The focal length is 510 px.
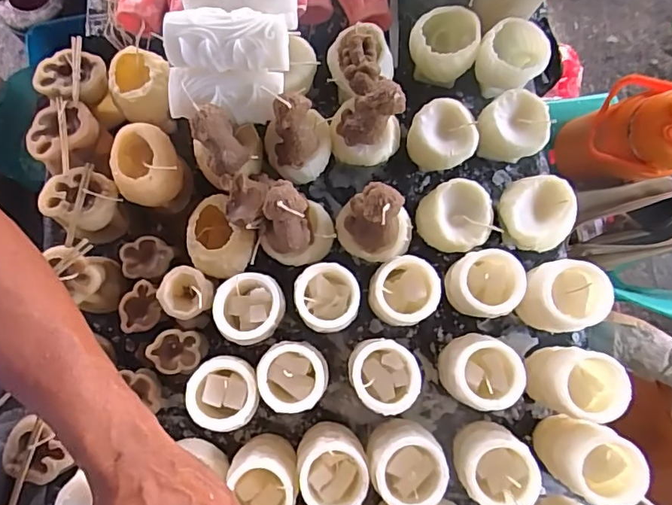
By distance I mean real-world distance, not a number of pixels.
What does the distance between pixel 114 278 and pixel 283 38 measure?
29.7cm

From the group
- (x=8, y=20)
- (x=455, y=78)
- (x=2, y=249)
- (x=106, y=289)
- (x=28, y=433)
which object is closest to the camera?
(x=2, y=249)

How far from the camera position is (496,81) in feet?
1.860

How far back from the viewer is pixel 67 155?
19.62 inches

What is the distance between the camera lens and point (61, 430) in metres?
0.337

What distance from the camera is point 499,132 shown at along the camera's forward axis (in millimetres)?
536

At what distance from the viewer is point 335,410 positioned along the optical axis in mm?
550

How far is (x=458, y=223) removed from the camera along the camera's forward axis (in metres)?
0.529

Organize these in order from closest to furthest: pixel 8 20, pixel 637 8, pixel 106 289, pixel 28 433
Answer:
pixel 28 433 → pixel 106 289 → pixel 8 20 → pixel 637 8

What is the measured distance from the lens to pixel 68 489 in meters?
0.426

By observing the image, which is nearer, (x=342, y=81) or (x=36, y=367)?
(x=36, y=367)

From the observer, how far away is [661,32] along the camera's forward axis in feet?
4.670

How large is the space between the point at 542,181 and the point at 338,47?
25.5 centimetres

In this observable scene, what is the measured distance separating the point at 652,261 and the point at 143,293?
4.196ft

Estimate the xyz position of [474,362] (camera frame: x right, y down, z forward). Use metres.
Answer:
(0.128, 0.101, 0.474)

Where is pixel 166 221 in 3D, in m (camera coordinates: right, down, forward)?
(-0.194, -0.036, 0.573)

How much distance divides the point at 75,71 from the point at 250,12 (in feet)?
0.667

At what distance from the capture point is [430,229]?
52.5 cm

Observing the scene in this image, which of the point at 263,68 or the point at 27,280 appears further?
the point at 263,68

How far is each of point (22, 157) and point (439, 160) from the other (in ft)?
3.133

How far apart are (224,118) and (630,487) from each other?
47.8 centimetres

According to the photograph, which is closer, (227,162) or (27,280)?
(27,280)

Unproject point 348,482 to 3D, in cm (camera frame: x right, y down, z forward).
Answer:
(1.0, 20.1, 44.8)
